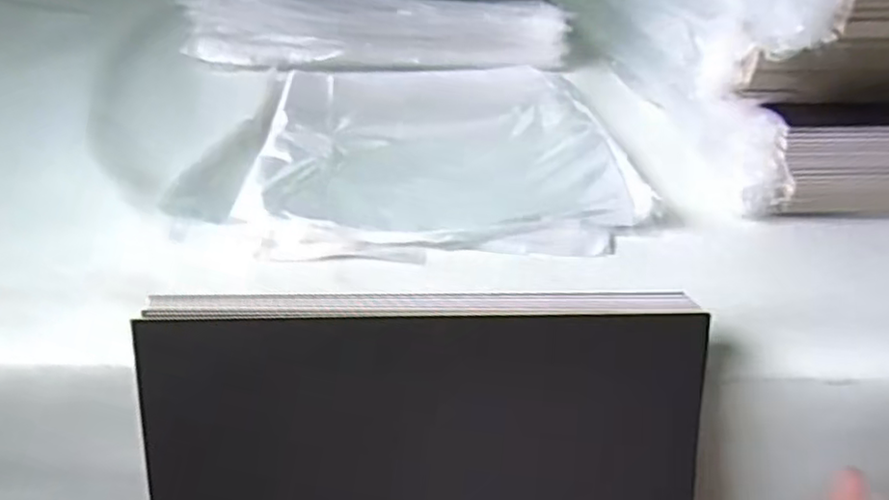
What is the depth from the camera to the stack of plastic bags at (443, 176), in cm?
53.5
